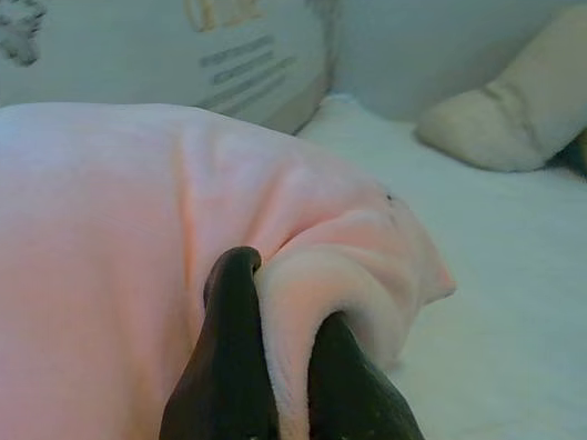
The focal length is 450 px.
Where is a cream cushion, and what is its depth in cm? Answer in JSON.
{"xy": [508, 101], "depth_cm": 79.8}
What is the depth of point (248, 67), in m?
0.62
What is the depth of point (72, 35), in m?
0.35
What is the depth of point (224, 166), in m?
0.14
